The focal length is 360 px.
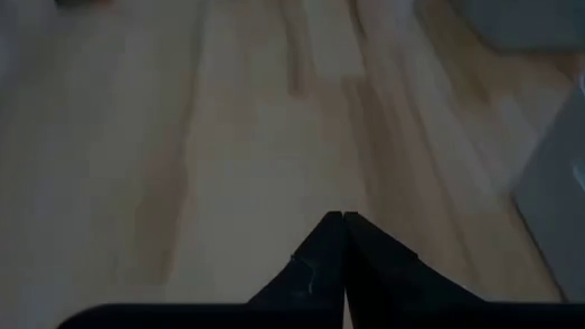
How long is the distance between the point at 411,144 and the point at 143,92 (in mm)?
194

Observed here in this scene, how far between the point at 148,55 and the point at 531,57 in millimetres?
337

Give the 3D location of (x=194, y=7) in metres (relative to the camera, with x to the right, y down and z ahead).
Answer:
(-0.092, -0.148, 0.345)

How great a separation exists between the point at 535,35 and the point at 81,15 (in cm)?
40.6

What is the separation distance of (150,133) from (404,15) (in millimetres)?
270

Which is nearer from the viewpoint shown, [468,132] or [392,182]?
[392,182]

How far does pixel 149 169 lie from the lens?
0.222 metres

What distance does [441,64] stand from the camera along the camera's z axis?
0.307m

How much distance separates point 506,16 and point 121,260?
34.8cm

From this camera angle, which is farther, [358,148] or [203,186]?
[358,148]

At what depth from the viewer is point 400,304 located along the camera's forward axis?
0.057 m

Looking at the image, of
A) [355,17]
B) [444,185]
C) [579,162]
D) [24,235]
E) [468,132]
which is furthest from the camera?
[355,17]

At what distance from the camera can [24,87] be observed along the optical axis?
263mm

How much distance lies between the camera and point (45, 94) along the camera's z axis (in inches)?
10.20

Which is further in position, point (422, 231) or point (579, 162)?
point (422, 231)

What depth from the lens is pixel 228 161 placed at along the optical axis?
9.02 inches

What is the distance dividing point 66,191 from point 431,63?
0.937 ft

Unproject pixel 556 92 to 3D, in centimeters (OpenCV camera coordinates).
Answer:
(22.1, -6.0, 29.2)

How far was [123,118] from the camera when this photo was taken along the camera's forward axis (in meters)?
0.249

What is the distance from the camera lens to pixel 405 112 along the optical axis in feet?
0.874

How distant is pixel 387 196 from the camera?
218 millimetres

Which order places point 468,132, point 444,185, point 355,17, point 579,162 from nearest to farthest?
point 579,162
point 444,185
point 468,132
point 355,17

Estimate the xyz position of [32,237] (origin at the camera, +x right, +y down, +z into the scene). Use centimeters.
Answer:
(-13.4, 3.8, 19.1)
